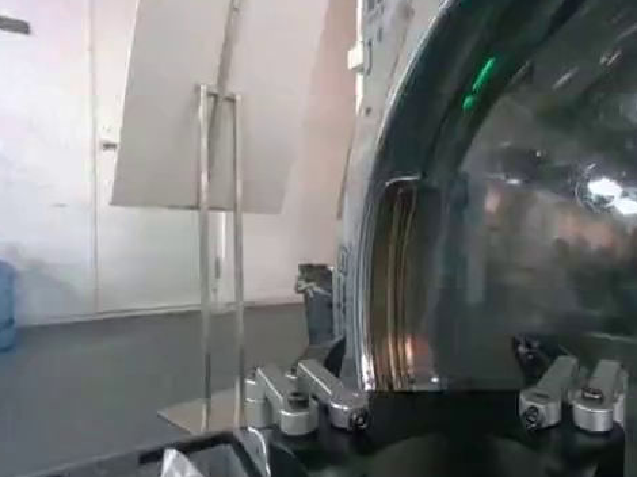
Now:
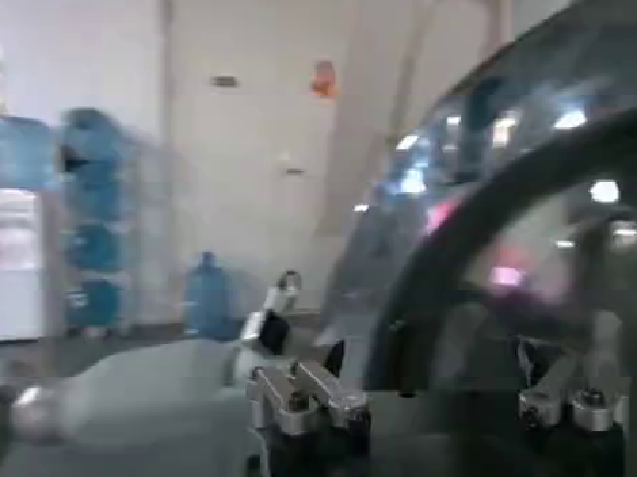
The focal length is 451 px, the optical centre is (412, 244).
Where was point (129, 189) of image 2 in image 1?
out of view
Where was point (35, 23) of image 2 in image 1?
out of view
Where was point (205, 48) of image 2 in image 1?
out of view
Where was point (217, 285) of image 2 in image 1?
out of view
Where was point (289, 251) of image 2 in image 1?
[106, 242]
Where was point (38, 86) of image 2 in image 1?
out of view
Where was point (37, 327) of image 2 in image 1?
out of view
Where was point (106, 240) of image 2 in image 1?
out of view
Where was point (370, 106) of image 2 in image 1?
[182, 49]
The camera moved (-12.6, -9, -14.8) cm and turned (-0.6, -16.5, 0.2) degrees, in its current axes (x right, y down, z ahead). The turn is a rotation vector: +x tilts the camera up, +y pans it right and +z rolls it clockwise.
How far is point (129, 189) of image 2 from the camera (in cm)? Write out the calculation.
In image 1: out of view, so can't triangulate
Estimated depth: about 289.1 cm
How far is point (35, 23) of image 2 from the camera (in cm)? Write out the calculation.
In image 1: out of view, so can't triangulate
Estimated depth: about 265.2 cm
